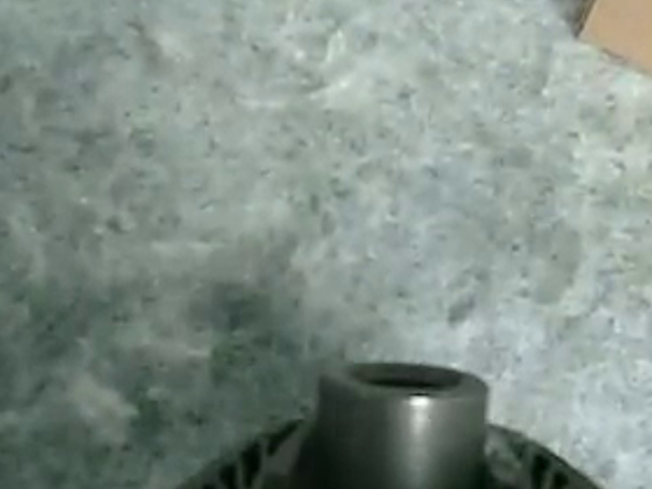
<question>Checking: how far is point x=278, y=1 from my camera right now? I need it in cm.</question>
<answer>about 19.9 cm</answer>
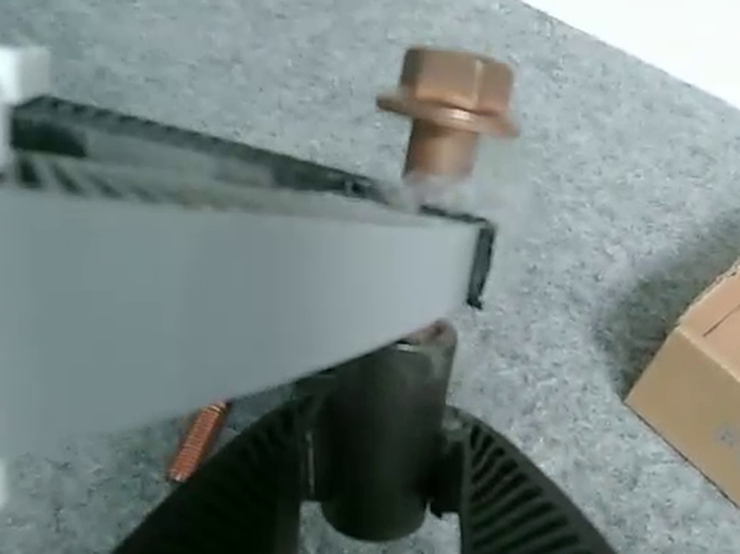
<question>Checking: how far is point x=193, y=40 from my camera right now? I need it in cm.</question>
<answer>about 42.4 cm</answer>
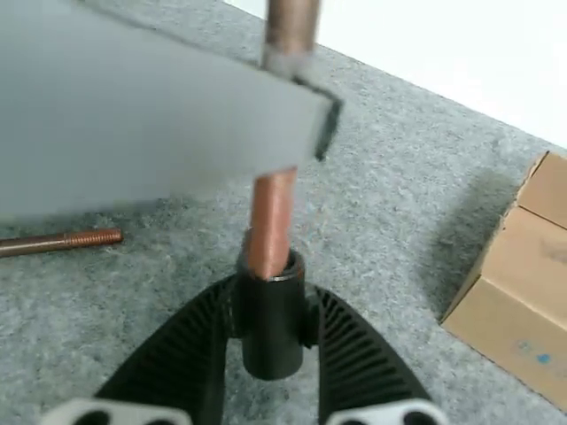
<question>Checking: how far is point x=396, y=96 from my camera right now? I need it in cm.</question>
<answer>about 42.1 cm</answer>
